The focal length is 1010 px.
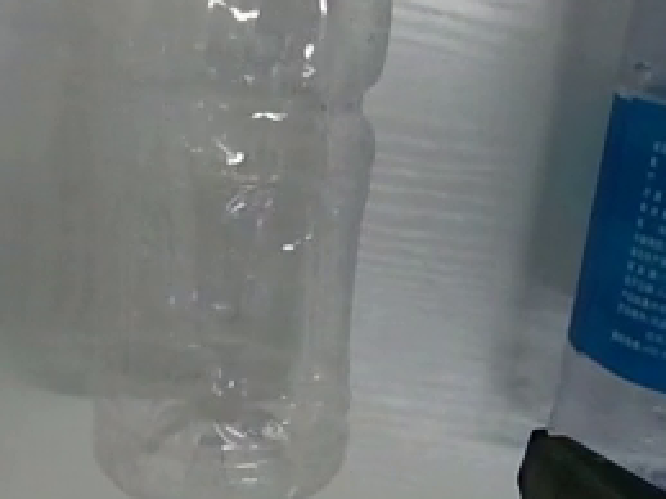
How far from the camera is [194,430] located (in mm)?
270

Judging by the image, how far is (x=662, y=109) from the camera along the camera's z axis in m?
0.23

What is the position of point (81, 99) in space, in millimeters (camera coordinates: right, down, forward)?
(-63, -37, 251)

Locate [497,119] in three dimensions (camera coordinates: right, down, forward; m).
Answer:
(0.042, -0.033, 0.265)

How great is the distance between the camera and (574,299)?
25.9 cm

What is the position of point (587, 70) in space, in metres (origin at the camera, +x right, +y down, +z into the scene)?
(0.064, -0.045, 0.264)

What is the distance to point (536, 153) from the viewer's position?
0.27 meters

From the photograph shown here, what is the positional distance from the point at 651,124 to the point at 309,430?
4.75 inches

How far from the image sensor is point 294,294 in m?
0.27

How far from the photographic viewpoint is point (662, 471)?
24.2 centimetres

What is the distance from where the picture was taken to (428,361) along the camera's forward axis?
0.932ft

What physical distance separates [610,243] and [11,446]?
0.17 metres

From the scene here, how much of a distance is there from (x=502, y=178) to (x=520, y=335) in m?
0.05

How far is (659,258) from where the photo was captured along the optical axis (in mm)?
227

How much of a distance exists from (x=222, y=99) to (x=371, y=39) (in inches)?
1.56

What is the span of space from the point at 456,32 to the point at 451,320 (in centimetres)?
7.7

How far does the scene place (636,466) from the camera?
244mm
